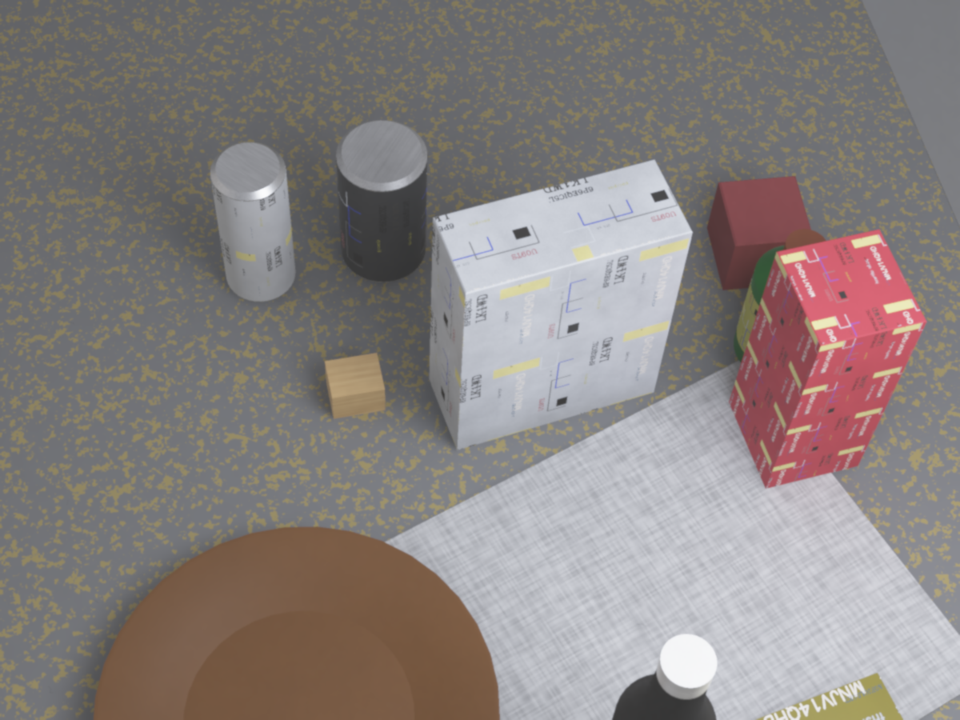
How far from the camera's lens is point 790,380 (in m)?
1.114

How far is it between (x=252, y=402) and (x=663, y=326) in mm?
308

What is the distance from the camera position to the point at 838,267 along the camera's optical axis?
108.1 centimetres

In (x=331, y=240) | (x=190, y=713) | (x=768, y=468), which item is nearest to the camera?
(x=190, y=713)

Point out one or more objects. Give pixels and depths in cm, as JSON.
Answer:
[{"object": "cube", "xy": [752, 224], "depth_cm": 126.5}, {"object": "can", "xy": [254, 220], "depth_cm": 119.2}]

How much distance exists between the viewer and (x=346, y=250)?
1.284 m

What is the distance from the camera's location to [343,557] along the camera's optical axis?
1.151 meters

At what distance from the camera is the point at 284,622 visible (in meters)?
1.137

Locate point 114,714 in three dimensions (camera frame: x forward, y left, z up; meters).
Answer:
(1.084, 0.236, -0.229)

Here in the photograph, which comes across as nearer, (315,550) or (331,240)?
(315,550)

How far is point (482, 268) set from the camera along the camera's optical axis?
106.1cm

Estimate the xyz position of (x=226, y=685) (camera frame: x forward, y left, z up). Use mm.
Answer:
(1112, 168, -216)

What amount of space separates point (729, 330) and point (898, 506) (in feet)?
0.612

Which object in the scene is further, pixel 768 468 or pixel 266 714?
pixel 768 468

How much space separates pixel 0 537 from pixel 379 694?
0.291m

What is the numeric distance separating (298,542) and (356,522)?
0.052m

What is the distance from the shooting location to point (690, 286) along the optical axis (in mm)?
1307

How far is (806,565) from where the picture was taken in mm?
1179
